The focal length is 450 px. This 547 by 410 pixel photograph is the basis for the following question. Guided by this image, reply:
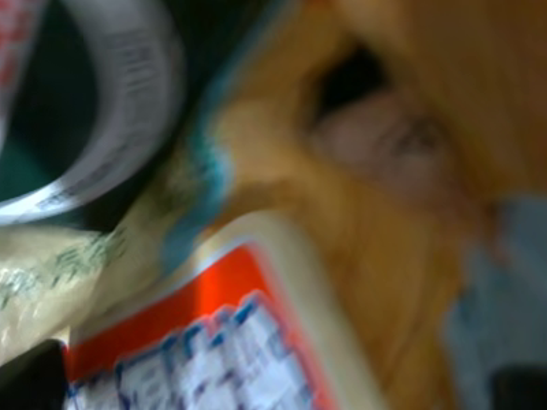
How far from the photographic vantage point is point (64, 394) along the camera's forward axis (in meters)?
0.095

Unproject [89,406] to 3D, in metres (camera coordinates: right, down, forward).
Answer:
(-0.039, 0.042, 0.091)

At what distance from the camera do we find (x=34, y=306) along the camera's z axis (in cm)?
9.5

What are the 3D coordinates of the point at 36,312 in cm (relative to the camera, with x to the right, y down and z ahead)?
(-5.2, 2.4, 9.5)

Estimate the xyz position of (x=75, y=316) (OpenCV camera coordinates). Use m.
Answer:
(-0.043, 0.024, 0.095)

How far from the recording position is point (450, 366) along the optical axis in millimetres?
67

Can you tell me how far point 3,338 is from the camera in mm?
95

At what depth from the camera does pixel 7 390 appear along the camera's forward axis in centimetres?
7.5

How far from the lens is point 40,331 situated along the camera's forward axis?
0.096 metres

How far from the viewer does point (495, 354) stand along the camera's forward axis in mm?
68

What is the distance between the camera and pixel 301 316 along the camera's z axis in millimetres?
68

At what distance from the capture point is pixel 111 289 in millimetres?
91
